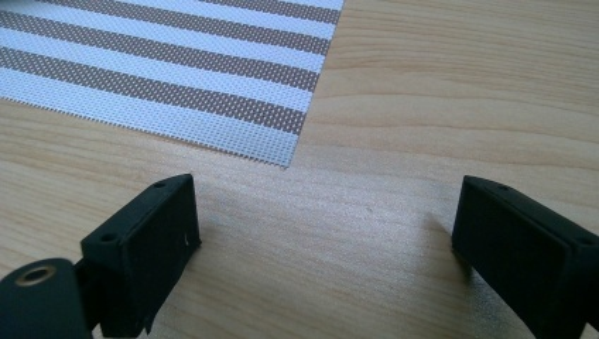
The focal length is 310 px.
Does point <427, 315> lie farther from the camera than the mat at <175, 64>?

No.

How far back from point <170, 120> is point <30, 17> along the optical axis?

3.0 cm.

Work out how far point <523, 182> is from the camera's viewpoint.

11.1 cm.

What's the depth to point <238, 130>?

12.1 cm.

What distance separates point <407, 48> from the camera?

14.4 cm.

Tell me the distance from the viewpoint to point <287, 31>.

14.8 cm.

